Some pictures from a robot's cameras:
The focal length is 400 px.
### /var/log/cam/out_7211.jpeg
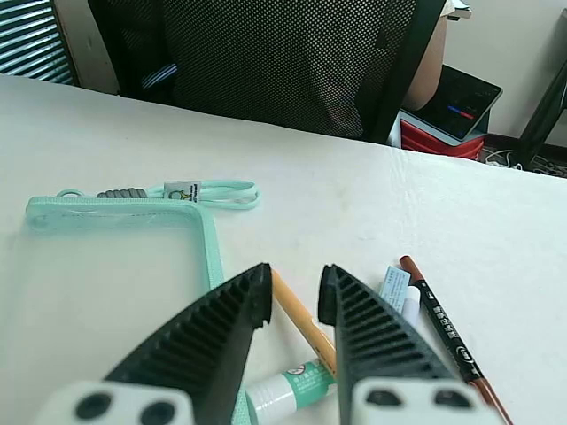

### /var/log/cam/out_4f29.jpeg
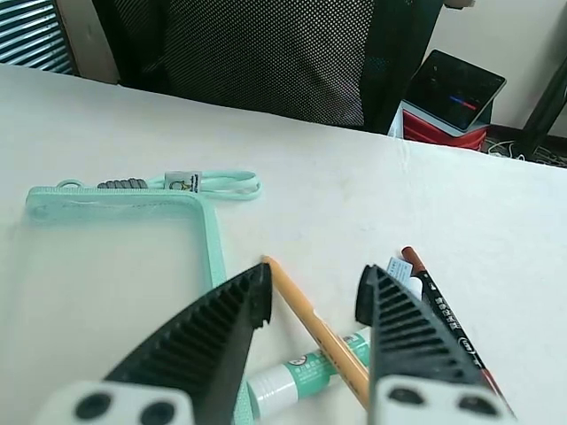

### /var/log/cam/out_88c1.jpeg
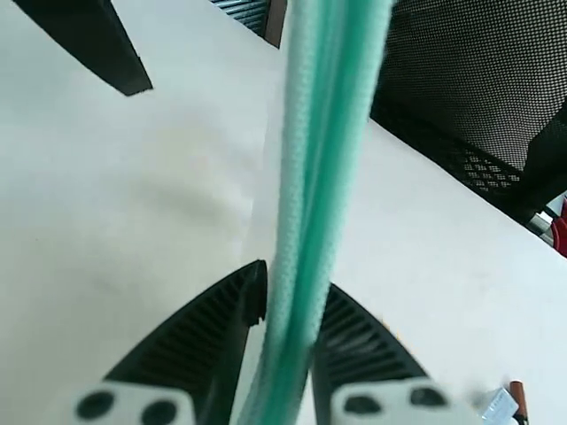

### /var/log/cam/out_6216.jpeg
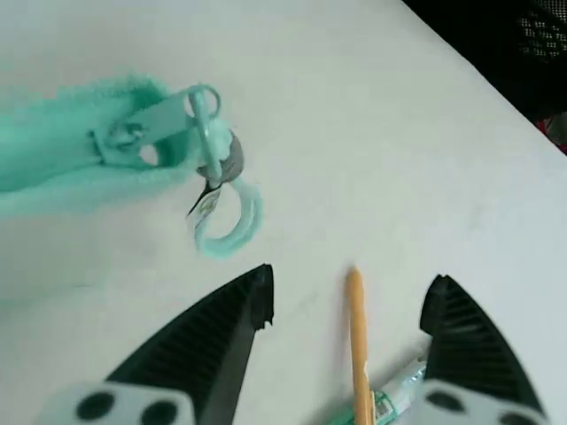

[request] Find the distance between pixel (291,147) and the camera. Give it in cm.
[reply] 30.5
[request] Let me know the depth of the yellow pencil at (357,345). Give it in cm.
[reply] 28.2
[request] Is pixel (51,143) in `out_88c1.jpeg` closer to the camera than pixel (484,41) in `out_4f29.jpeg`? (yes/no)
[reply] Yes
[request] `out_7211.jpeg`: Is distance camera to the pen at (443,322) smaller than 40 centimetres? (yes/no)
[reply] Yes
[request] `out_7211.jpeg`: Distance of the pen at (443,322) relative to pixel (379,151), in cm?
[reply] 22.0
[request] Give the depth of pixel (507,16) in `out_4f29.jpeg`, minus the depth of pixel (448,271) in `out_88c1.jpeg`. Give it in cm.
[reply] 150.5
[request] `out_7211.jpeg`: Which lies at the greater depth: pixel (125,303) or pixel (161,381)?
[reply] pixel (125,303)
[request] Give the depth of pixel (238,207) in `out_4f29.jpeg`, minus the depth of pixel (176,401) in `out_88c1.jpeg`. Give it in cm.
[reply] 23.5
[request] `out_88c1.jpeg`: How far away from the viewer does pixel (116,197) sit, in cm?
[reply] 26.1
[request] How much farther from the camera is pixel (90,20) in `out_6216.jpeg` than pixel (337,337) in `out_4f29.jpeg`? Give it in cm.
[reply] 6.5
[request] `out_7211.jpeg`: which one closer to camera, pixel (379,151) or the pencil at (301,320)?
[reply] pencil at (301,320)
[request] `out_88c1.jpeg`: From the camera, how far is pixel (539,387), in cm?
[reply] 30.7
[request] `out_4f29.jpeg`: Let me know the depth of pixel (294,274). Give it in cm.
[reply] 26.9
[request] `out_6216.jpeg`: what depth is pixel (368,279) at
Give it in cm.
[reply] 30.6
